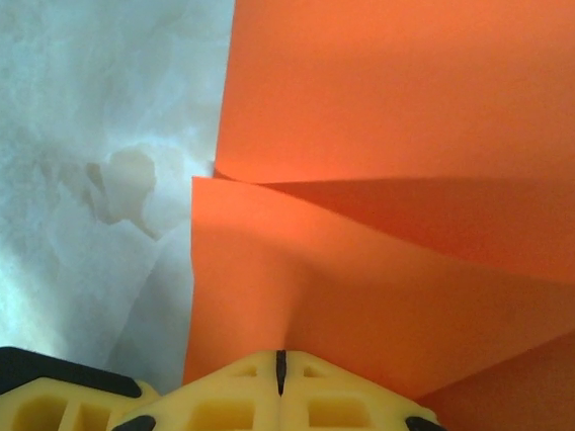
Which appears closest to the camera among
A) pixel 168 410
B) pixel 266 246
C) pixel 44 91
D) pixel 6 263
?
pixel 168 410

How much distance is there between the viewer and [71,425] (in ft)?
0.303

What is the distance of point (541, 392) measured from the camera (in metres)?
0.066

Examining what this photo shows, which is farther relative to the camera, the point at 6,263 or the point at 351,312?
the point at 6,263

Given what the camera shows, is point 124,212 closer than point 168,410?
No

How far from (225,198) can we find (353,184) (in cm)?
3.6

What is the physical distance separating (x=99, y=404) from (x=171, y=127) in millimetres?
77

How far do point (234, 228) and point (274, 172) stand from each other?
0.061 feet

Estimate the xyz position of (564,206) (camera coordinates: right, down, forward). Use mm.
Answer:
(44, -1, 63)

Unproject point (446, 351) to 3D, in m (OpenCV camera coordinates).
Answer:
(0.030, 0.025, 0.074)

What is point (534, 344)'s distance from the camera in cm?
6.6

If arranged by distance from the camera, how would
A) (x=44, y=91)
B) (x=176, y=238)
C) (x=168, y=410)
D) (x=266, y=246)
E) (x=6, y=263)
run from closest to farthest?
(x=168, y=410), (x=266, y=246), (x=176, y=238), (x=44, y=91), (x=6, y=263)

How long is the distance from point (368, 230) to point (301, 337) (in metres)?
0.030

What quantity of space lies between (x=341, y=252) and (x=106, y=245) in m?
0.092

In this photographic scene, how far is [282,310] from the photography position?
94 millimetres

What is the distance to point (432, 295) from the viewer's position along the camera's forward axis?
2.95 inches

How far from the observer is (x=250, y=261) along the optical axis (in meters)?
0.099

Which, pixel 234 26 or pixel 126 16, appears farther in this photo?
pixel 126 16

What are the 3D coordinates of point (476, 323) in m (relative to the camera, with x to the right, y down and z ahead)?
(0.034, 0.019, 0.071)

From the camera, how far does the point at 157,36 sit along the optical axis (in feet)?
0.385

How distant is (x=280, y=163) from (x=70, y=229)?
0.335 feet

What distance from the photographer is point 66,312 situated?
15.7cm

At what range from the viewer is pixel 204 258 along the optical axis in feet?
0.358
